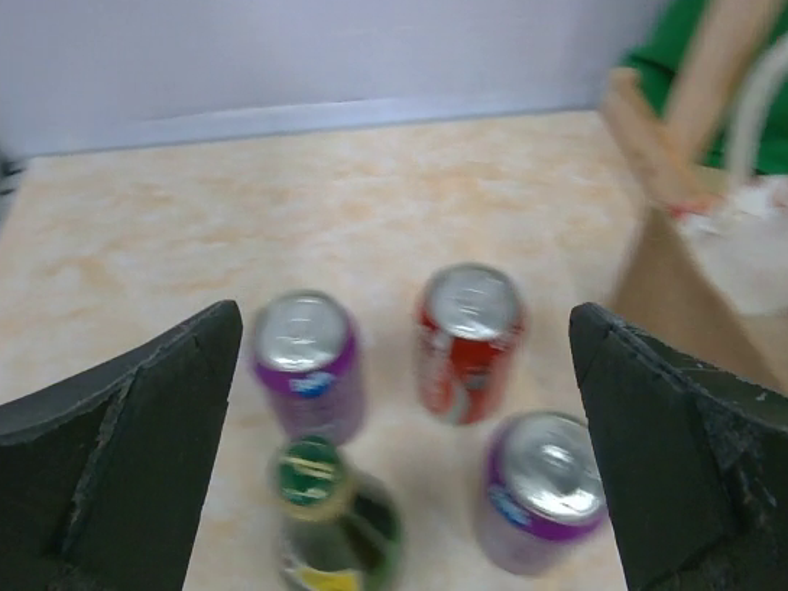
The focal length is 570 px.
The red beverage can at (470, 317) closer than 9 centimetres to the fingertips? No.
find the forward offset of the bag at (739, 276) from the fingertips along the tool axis 15.0 centimetres more.
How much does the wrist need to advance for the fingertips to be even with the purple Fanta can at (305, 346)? Around 7.6 centimetres forward.
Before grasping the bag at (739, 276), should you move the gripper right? Yes.
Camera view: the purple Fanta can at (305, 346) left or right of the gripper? Pretty sure it's left.
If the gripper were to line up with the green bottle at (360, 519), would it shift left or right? Left!
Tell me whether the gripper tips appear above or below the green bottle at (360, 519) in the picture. In the picture, the gripper tips are above the green bottle at (360, 519).
